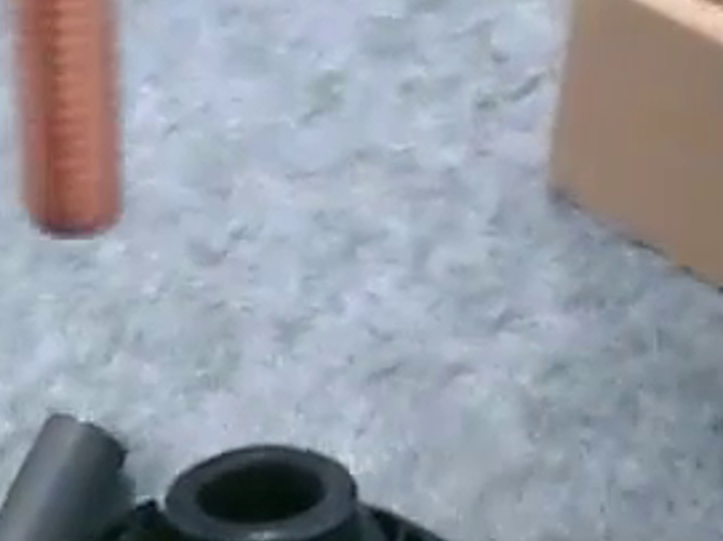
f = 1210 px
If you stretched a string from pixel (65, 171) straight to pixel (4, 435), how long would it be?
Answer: 149 millimetres.
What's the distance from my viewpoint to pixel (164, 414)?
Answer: 238 millimetres.
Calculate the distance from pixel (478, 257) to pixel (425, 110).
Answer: 39 millimetres.
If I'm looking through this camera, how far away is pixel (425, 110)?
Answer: 272 millimetres.
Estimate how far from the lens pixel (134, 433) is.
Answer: 237 millimetres.
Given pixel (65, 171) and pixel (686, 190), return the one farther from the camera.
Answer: Pixel (686, 190).
